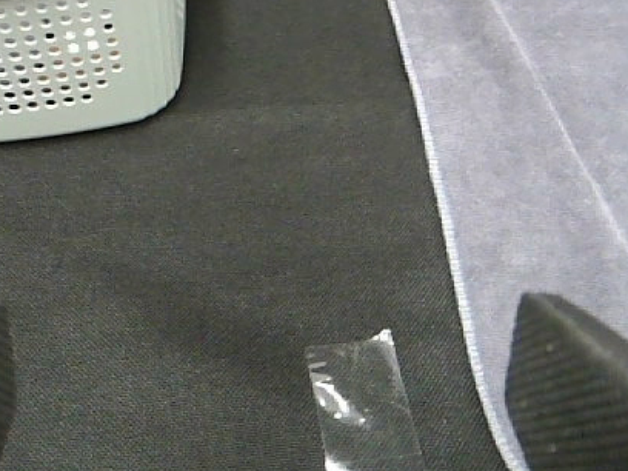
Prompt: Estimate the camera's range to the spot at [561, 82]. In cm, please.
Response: 50.0 cm

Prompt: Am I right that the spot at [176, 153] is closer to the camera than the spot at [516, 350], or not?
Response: No

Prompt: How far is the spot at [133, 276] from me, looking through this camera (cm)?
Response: 40.7 cm

